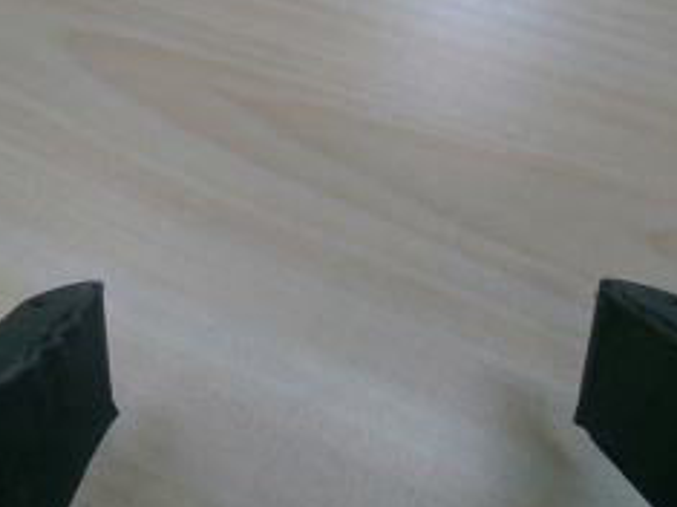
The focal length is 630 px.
Question: Is it the case that the spot at (358,266) lies farther from the camera than the spot at (629,105)? (yes/no)
Answer: No.

Question: From the camera, how far is the spot at (419,298) (cm)?
Answer: 12.9

Question: If I'm looking through this camera, how far away is the spot at (217,430) (cm)?
Answer: 11.3

Question: From where this photo was taken, how far away is the spot at (278,396) (cm)?
Answer: 11.7

Question: Can you estimate how far the spot at (358,266) is from the spot at (185,113) (cm)?
Answer: 5.8

